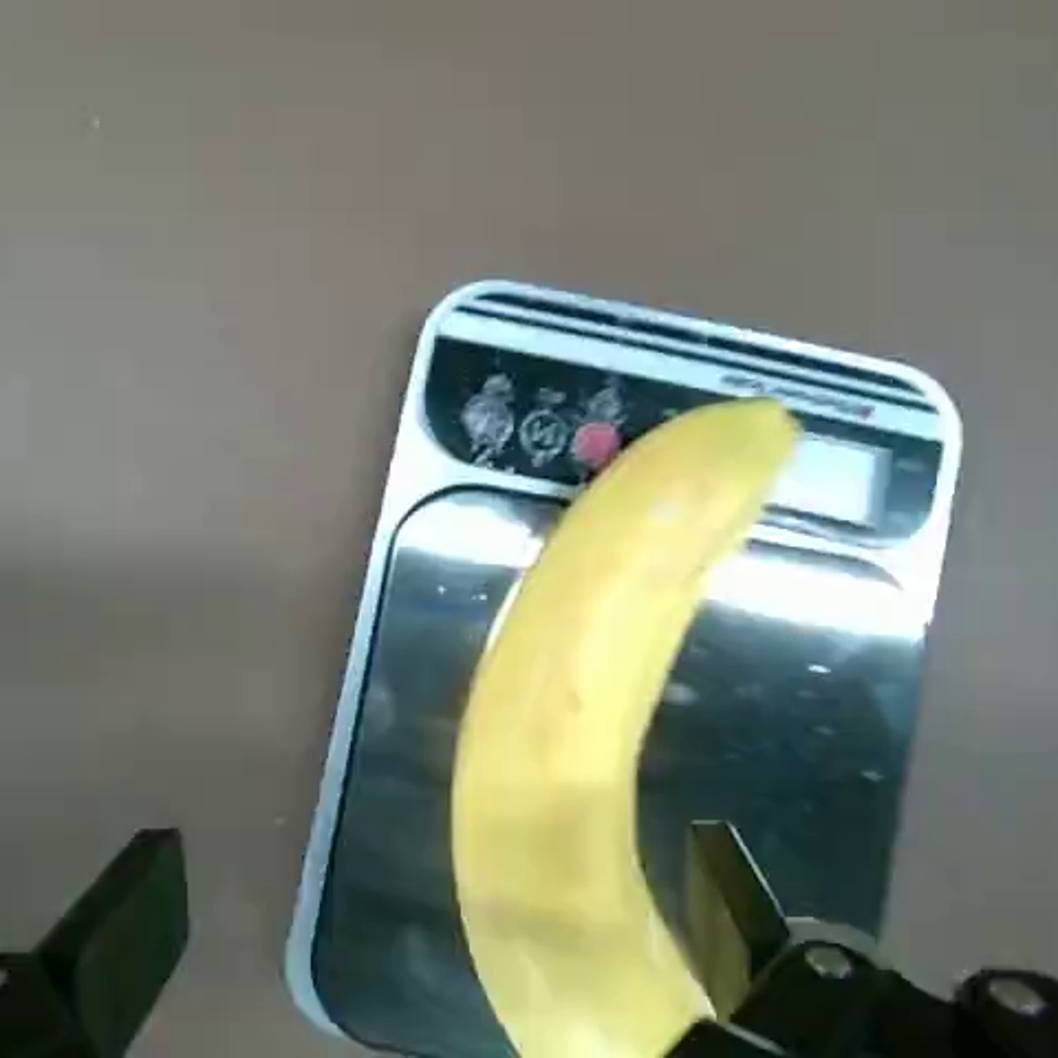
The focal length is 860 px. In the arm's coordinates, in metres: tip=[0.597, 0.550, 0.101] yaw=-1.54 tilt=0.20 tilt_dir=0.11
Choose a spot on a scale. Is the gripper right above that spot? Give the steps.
Scale: pixel (441, 664)
Where the gripper would land: (455, 788)
Offset right in the image ≈ -0.005 m
Offset up in the image ≈ 0.026 m
Image right, in the arm's axes = (cos(yaw), sin(yaw)) = (cos(-1.54), sin(-1.54)) = (0.031, -1.000)
Image up, in the arm's axes = (-sin(yaw), cos(yaw)) = (1.000, 0.031)
Move = offset right × image right + offset up × image up = -0.005 × (0.031, -1.000) + 0.026 × (1.000, 0.031) = (0.026, 0.006) m
New position = tip + move = (0.597, 0.550) + (0.026, 0.006) = (0.623, 0.556) m
Distance to move = √(0.026² + 0.006²) = 0.027 m
Lined up (within 0.02 m)? 0.027 ≥ 0.02, so no
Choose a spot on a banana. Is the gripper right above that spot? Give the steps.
Banana: pixel (585, 704)
Where the gripper would land: (455, 788)
Offset right in the image ≈ 0.029 m
Offset up in the image ≈ 0.020 m
Image right, in the arm's axes = (cos(yaw), sin(yaw)) = (cos(-1.54), sin(-1.54)) = (0.031, -1.000)
Image up, in the arm's axes = (-sin(yaw), cos(yaw)) = (1.000, 0.031)
Move = offset right × image right + offset up × image up = 0.029 × (0.031, -1.000) + 0.020 × (1.000, 0.031) = (0.021, -0.028) m
New position = tip + move = (0.597, 0.550) + (0.021, -0.028) = (0.618, 0.522) m
Distance to move = √(0.021² + (-0.028)²) = 0.035 m
Lined up (within 0.02 m)? 0.035 ≥ 0.02, so no
